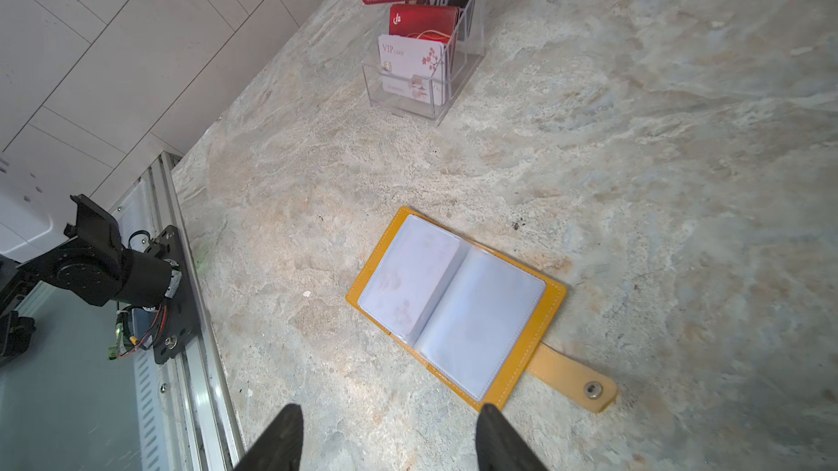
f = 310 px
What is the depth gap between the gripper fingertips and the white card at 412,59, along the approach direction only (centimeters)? Roughly 31.2 cm
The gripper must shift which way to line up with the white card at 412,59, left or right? Right
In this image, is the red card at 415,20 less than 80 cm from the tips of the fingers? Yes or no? Yes
